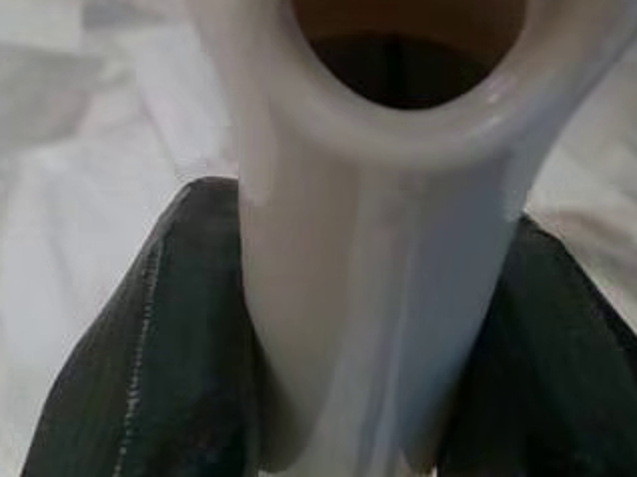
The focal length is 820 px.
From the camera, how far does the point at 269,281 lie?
0.212ft

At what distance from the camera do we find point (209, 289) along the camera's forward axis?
0.069 m

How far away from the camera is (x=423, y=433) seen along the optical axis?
7.9 cm

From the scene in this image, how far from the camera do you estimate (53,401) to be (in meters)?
0.074

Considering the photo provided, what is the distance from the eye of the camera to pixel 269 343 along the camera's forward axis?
0.227 feet

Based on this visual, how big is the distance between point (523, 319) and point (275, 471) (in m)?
0.030

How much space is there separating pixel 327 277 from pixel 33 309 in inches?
38.29

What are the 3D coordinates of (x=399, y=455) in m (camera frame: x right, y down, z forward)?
(0.007, 0.020, 0.080)

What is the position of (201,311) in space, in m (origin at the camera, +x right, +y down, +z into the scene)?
(-0.010, 0.006, 0.067)

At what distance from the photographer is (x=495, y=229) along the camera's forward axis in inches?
2.40

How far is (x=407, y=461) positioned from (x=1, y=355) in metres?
0.928

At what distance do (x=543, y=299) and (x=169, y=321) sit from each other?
0.106 feet

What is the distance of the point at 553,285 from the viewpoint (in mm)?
75

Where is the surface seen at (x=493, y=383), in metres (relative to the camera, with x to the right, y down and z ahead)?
(0.015, 0.012, 0.071)

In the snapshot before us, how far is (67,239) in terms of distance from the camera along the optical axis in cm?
103.8

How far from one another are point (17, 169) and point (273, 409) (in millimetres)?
1119

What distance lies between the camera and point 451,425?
0.083m
